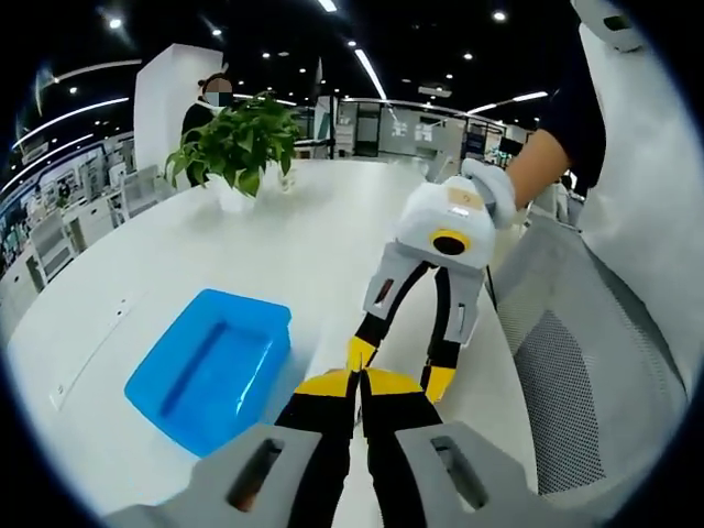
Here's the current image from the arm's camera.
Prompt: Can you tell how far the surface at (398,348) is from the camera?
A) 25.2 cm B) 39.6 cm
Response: A) 25.2 cm

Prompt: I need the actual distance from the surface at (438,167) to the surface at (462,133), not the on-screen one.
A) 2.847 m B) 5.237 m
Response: B) 5.237 m

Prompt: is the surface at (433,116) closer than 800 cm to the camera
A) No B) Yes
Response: B) Yes

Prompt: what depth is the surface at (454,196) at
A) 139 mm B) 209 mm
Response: A) 139 mm

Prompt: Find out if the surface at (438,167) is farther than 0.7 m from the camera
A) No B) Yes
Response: B) Yes

